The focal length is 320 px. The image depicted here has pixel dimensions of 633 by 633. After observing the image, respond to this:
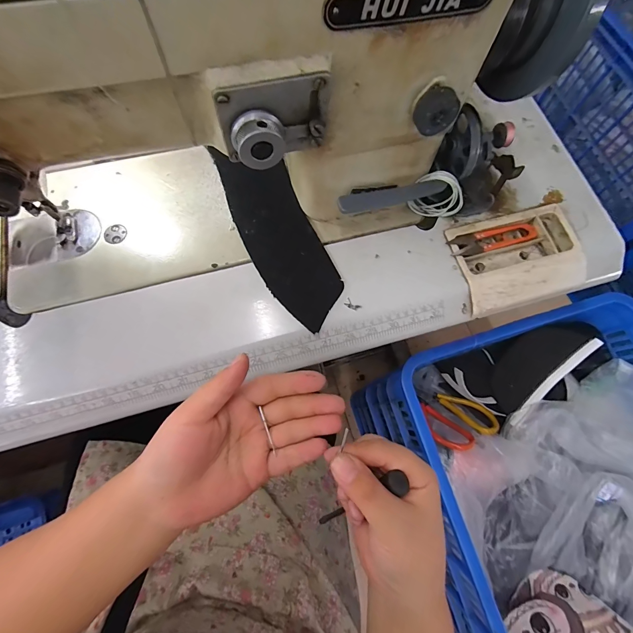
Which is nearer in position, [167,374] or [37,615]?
[37,615]

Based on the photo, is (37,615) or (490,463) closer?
(37,615)

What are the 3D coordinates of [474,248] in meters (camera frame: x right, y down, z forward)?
(0.182, -0.079, 0.370)

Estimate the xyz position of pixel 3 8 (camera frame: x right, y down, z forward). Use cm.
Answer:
(-15.2, -15.0, 15.6)

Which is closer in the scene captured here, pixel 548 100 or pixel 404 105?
pixel 404 105

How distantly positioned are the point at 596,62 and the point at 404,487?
1.31 metres

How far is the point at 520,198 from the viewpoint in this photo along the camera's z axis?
0.39 metres

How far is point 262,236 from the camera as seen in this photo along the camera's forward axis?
14.32 inches

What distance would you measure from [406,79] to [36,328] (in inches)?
16.20

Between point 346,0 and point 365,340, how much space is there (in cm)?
27.1

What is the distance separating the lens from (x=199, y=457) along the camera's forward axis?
21.2 cm

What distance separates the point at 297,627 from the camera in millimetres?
376

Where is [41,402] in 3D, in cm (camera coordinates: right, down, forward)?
(-26.3, 8.2, 30.6)

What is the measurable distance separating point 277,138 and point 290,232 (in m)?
0.14

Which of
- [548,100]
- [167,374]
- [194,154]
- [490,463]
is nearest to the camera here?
[167,374]

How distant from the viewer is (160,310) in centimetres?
34.1

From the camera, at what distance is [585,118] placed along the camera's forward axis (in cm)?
97.3

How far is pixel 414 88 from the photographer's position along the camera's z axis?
25.1 cm

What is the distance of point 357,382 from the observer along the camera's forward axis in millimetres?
1042

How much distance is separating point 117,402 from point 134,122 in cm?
25.3

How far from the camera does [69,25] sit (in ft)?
0.55

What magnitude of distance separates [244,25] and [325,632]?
22.90 inches

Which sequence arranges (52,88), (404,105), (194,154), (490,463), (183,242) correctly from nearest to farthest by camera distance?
(52,88)
(404,105)
(183,242)
(194,154)
(490,463)
